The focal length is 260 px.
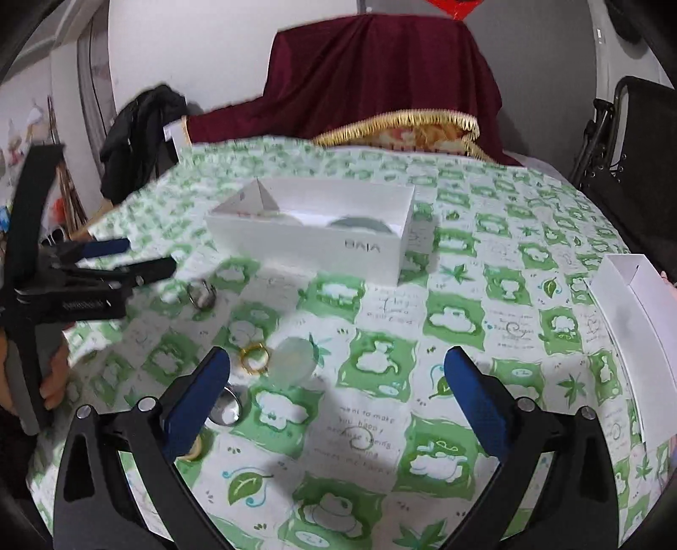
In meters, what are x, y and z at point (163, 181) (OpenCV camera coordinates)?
(-0.408, -0.227, 0.487)

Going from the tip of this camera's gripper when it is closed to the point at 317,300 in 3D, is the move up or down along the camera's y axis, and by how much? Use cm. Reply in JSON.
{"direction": "up", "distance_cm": 2.0}

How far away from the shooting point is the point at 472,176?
0.35 meters

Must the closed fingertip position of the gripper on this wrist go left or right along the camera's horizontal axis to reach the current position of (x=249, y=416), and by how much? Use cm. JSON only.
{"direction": "left", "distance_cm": 5.0}

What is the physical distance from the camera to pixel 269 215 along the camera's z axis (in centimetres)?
28.8

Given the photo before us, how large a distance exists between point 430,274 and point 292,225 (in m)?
0.12

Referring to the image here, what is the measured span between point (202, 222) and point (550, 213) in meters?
0.47

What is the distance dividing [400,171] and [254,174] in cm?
24.7

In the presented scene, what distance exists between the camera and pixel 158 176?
2.859 feet

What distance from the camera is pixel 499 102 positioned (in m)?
0.36

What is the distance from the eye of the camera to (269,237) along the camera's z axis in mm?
207

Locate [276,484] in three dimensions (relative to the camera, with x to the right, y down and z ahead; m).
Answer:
(-0.030, 0.102, 0.096)

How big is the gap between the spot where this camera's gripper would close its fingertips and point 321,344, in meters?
0.04

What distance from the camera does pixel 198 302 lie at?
19.4 cm

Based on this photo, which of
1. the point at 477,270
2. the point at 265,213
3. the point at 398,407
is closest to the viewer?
the point at 398,407

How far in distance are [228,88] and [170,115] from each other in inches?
10.22

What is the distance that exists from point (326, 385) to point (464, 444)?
8.5 cm

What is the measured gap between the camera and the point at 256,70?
68.2cm

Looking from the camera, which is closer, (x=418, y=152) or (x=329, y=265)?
(x=329, y=265)

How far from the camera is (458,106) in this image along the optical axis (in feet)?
1.17

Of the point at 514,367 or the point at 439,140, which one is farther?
the point at 439,140

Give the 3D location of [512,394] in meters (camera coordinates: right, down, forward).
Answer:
(0.105, 0.070, 0.118)

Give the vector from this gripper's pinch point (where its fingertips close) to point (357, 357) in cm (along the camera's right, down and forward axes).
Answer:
(1.2, 1.2, 2.4)

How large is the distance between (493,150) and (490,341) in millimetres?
433

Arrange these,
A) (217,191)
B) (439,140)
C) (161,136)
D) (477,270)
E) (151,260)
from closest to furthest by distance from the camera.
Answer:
(151,260) < (477,270) < (217,191) < (439,140) < (161,136)

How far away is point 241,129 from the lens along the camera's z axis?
489mm

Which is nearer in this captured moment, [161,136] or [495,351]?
[495,351]
